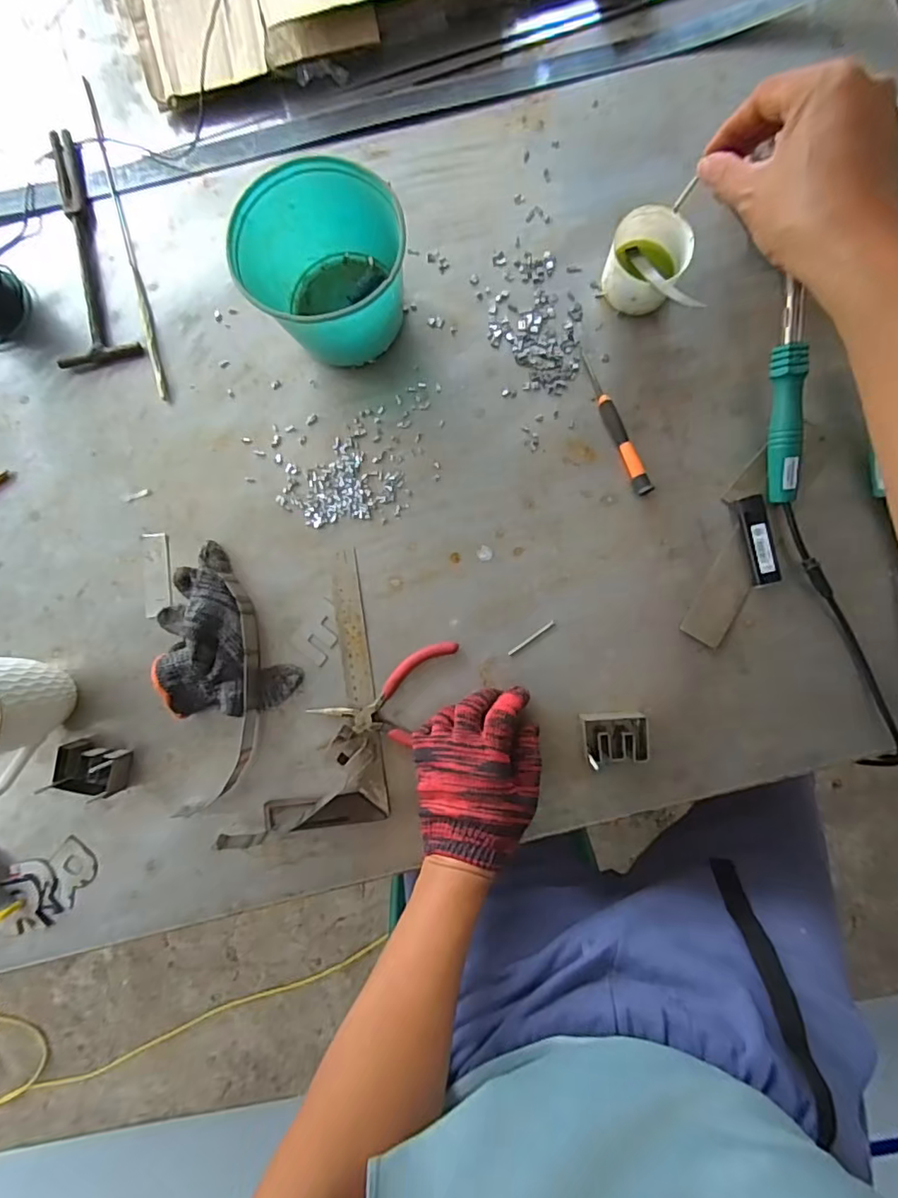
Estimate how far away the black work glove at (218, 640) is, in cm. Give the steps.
Endpoints: (177, 568), (269, 709)
Real span ≈ 15.2 cm
Span in the image = √((269 - 177)² + (709 - 568)²) = 168 px
Focal length ≈ 560 px
Distance from the camera = focal length · real span / span in the image = 560 · 15.2 / 168 = 50.7 cm
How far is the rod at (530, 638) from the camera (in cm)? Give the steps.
Endpoints: (508, 656), (555, 622)
Real span ≈ 5.3 cm
Span in the image = √((555 - 508)² + (656 - 622)²) = 58 px
Distance from the camera = focal length · real span / span in the image = 560 · 5.3 / 58 = 51.2 cm
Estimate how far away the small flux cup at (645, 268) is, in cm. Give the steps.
Endpoints: (647, 204), (646, 316)
Real span ≈ 9.7 cm
Span in the image = √((647 - 646)² + (316 - 204)²) = 112 px
Distance from the camera = focal length · real span / span in the image = 560 · 9.7 / 112 = 48.5 cm
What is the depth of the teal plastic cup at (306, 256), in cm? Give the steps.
Endpoints: (329, 155), (330, 366)
Real span ≈ 17.7 cm
Span in the image = √((330 - 329)² + (366 - 155)²) = 211 px
Distance from the camera = focal length · real span / span in the image = 560 · 17.7 / 211 = 47.0 cm
